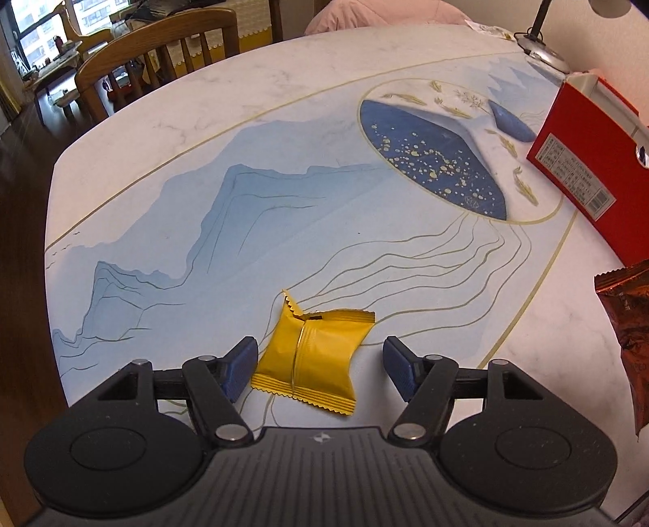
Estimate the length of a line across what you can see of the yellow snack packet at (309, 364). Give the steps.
True span ~ 5.0 cm
Edges: (301, 401), (323, 311)
Span in the image = sqrt((323 - 301)**2 + (401 - 311)**2) = 93 px
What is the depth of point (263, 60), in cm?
34.8
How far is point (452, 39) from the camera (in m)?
0.460
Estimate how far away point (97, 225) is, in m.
0.208
